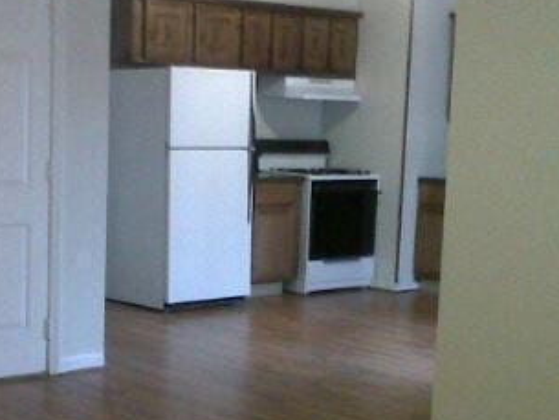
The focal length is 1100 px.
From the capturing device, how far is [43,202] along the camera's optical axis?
5646 millimetres

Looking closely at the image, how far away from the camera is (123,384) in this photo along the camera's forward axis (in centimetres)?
558

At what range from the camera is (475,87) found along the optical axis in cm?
432

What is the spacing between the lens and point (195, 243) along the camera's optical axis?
25.5ft

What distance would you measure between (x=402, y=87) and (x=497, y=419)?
16.7ft

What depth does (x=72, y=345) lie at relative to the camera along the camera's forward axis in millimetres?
5829

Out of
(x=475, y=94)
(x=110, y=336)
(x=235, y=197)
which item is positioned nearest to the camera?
(x=475, y=94)

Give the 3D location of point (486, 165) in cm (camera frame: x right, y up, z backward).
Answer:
(79, 16, -430)

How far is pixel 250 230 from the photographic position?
26.8 feet

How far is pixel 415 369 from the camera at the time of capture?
6210 mm

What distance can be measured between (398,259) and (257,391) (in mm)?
3724

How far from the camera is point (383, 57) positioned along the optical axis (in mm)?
9188

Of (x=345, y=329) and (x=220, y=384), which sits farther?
(x=345, y=329)

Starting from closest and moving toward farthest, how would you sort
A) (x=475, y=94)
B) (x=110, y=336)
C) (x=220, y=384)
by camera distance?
(x=475, y=94), (x=220, y=384), (x=110, y=336)

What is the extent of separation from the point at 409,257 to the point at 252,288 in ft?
4.72

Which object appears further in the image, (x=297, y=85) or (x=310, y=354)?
(x=297, y=85)

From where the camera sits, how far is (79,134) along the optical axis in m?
5.79

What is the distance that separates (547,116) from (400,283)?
5111 millimetres

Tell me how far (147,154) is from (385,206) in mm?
2321

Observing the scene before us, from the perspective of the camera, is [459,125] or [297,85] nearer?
[459,125]

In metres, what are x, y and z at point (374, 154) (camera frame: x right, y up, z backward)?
(0.78, 0.45, -9.26)

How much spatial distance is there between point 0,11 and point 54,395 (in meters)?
1.91

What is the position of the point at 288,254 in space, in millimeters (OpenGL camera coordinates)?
(70, -347, -8648)
